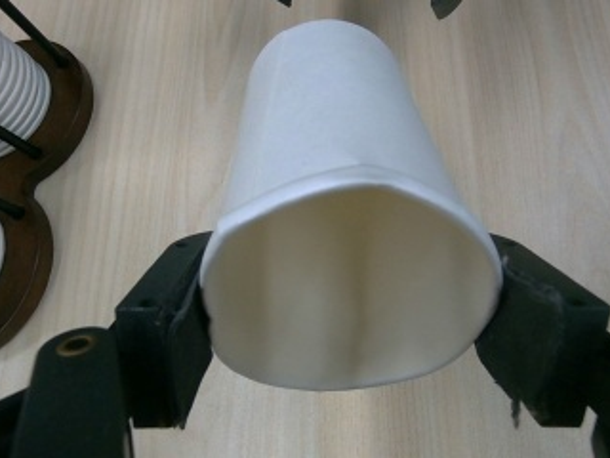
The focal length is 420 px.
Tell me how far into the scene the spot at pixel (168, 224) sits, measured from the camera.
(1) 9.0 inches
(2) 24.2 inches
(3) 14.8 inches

(1) 9.0 inches

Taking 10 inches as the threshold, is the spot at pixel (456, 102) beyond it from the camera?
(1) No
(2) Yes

(1) No

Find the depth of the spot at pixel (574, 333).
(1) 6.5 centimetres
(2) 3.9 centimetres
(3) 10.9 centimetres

(1) 6.5 centimetres

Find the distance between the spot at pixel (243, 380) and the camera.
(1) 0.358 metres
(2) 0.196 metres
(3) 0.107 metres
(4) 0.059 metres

(2) 0.196 metres

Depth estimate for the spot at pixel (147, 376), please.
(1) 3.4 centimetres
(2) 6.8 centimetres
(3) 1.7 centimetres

(2) 6.8 centimetres

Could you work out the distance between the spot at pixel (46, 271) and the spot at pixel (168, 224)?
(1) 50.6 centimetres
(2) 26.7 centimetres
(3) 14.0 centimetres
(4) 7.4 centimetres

(4) 7.4 centimetres

